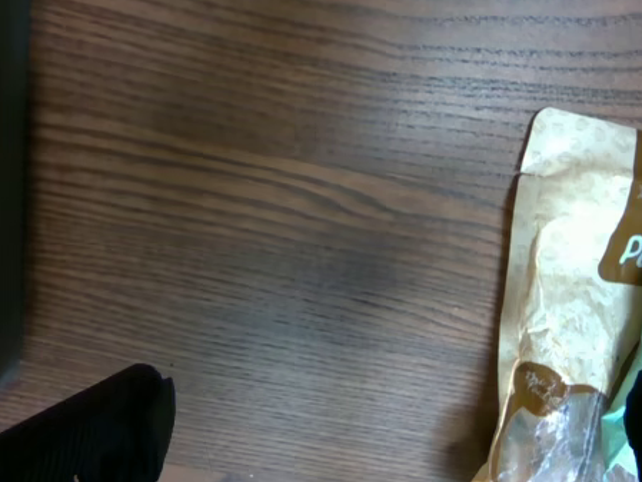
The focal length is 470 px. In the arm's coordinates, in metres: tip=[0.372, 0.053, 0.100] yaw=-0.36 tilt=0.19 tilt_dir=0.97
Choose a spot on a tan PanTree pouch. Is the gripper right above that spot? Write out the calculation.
Tan PanTree pouch: pixel (606, 175)
Where the gripper would land: (373, 240)
Error right in the image ≈ 0.095 m
Error up in the image ≈ 0.029 m
Image right, in the arm's axes = (cos(yaw), sin(yaw)) = (cos(-0.36), sin(-0.36)) = (0.936, -0.352)
Image up, in the arm's axes = (-sin(yaw), cos(yaw)) = (0.352, 0.936)
Move = error right × image right + error up × image up = 0.095 × (0.936, -0.352) + 0.029 × (0.352, 0.936) = (0.099, -0.006) m
Goal = tip + move = (0.372, 0.053) + (0.099, -0.006) = (0.471, 0.047) m
Distance to move = √(0.099² + (-0.006)²) = 0.099 m
Lined up (within 0.02 m)? 0.099 ≥ 0.02, so no
